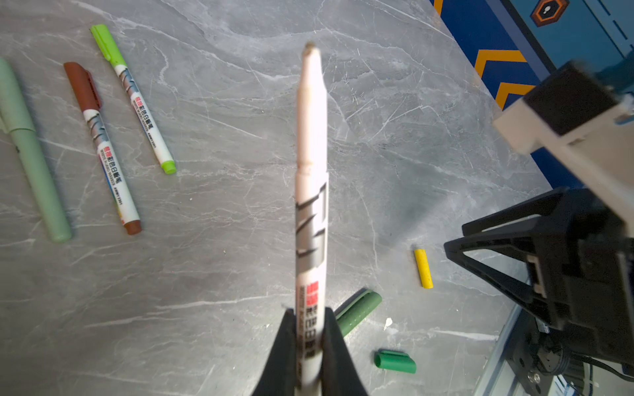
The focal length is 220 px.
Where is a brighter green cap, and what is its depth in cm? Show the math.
Location: (100, 30)
Edges: (96, 24), (117, 65)
Span in pixels = sqrt((117 - 96)^2 + (65 - 24)^2) = 46 px
True span ≈ 3.9 cm
Distance = focal length * true span / span in pixels = 220 * 3.9 / 46 = 18.7 cm
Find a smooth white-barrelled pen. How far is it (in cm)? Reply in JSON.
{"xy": [311, 176], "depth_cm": 6.3}
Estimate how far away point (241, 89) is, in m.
0.24
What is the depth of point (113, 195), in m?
0.17
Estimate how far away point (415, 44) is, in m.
0.40
